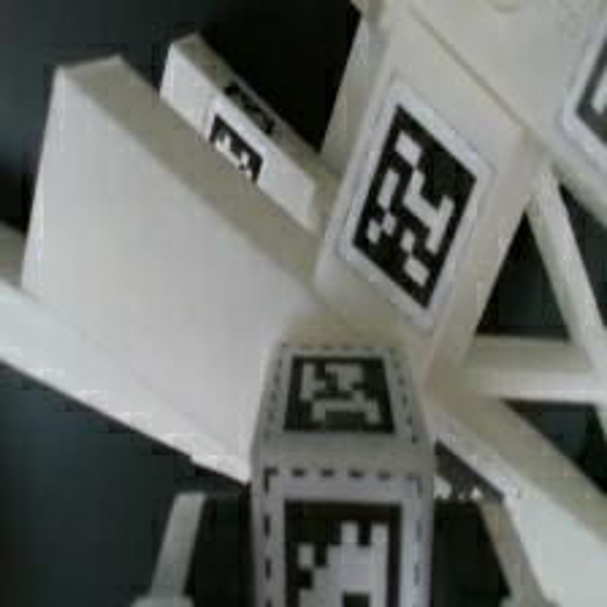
Query: If the arm must approach the small tagged white chair block near (174, 264) from the side without crossing over the small cube near (345, 459) in the image, should it come from the left or right?
Result: left
Query: Suppose the small cube near (345, 459) and the small tagged white chair block near (174, 264) swapped positions. From the camera's view, which side of the small cube near (345, 459) would the small tagged white chair block near (174, 264) sit on, right or left?
Result: right
Query: Turn this picture through a full turn: is the black-and-white square tag near (421, 191) then on the right or left of it?
Result: right
Query: If a grayscale depth render shows close things white and distant things black, which would be whiter, the small tagged white chair block near (174, 264) or the small cube near (345, 459)?
Result: the small cube
